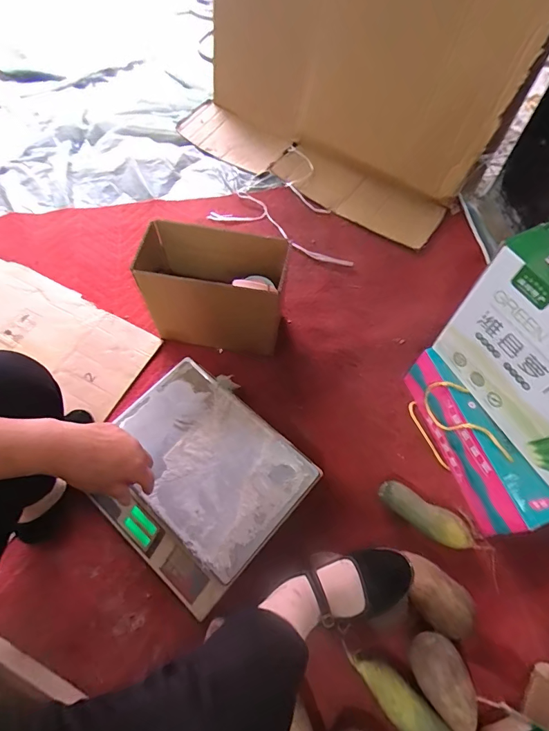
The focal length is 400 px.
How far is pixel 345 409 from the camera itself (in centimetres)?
85.6

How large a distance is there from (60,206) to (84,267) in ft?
0.943

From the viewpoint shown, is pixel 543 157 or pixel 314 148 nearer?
pixel 543 157

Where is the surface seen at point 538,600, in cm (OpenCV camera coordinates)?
(45.1, 40.0, 68.0)

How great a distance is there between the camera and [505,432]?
2.193ft

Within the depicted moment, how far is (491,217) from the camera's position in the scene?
107.8 cm

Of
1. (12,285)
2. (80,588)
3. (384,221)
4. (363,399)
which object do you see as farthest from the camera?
(384,221)

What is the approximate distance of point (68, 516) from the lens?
2.381 ft

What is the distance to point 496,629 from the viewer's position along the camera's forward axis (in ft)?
2.123

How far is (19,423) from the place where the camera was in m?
0.378

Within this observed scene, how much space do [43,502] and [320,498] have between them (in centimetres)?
49.1

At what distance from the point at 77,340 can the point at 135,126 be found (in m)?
0.777

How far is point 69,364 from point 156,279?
32.6 centimetres

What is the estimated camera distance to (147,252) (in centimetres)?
78.3

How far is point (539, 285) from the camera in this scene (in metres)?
0.515

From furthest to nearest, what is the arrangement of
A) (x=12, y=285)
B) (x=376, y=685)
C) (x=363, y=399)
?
1. (x=12, y=285)
2. (x=363, y=399)
3. (x=376, y=685)

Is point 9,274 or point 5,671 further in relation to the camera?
point 9,274

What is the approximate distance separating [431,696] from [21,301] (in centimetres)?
111.8

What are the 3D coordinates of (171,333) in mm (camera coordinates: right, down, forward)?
(-229, -72, 890)

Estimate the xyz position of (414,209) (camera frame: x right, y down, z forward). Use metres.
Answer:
(0.379, -0.424, 1.080)

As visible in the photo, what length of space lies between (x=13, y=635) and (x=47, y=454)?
51.3 centimetres

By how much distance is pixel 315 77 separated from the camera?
1.149 meters

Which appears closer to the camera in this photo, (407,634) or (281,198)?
(407,634)
